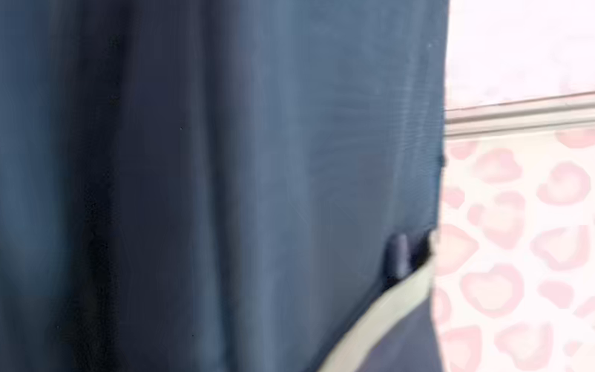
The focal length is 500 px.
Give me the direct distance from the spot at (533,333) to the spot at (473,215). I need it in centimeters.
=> 16.6 centimeters
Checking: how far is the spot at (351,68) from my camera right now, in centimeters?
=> 11.7 centimeters
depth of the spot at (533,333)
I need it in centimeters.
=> 75.3 centimeters
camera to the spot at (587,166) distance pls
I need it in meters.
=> 0.809 meters
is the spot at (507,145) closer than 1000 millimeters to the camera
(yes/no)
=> yes
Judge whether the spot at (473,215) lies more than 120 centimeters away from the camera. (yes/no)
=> no
